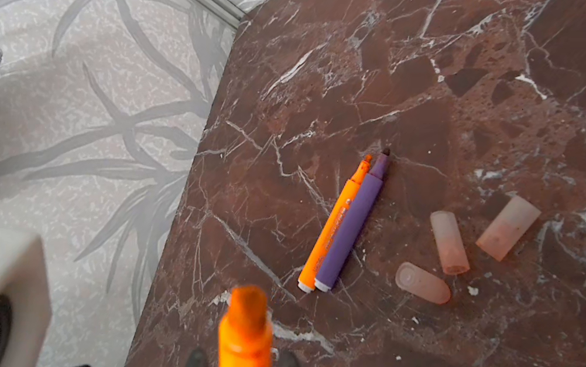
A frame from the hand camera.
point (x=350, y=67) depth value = 438 mm.
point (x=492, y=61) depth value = 313 mm.
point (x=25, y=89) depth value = 555 mm.
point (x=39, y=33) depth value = 567 mm.
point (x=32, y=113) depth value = 561 mm.
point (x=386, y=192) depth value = 342 mm.
